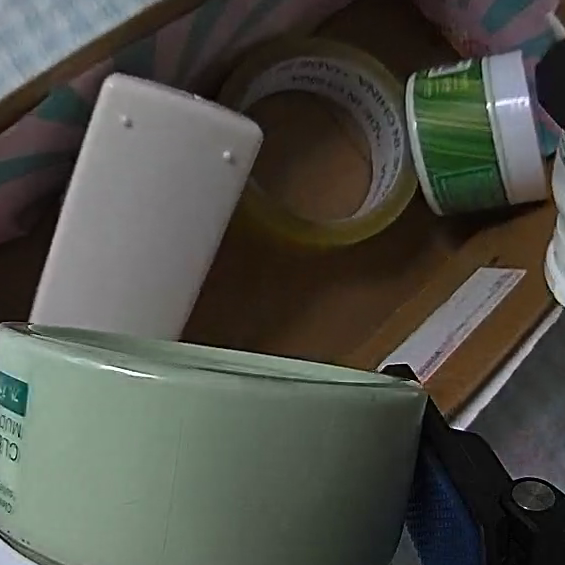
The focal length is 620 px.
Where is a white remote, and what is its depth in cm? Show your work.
Location: (163, 159)
Edge pixels: (66, 192), (217, 245)
Apparent span = √((217 − 66)² + (245 − 192)²) = 160 px
True span ≈ 5.5 cm
Depth = focal length × true span / apparent span = 620 × 5.5 / 160 = 21.3 cm
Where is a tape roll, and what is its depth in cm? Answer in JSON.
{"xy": [324, 69], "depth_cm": 28.1}
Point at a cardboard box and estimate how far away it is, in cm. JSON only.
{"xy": [307, 163], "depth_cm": 29.9}
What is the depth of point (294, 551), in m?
0.062
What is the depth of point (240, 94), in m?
0.263
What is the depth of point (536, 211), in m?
0.251
